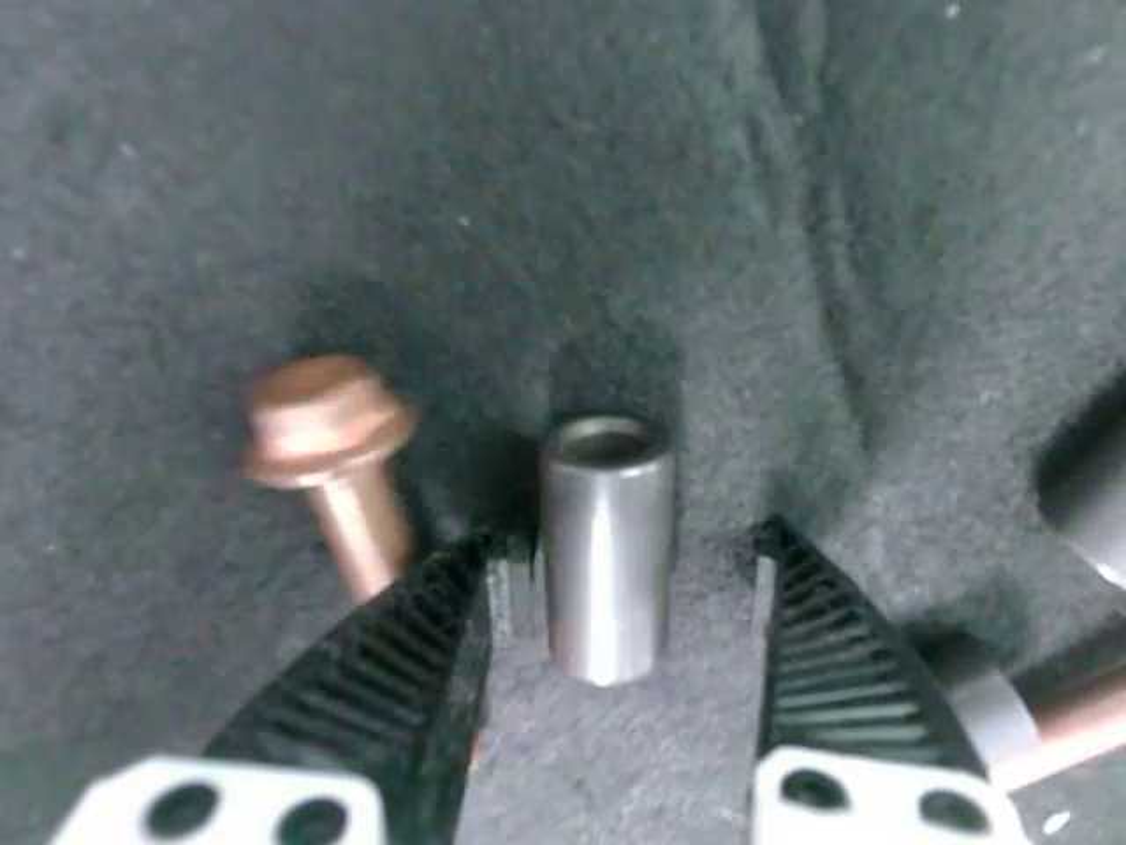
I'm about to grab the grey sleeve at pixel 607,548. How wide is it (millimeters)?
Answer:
About 18 mm.
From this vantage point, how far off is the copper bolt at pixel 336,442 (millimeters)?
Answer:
About 105 mm.
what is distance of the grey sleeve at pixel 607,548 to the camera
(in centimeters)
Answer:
About 10.5 cm.
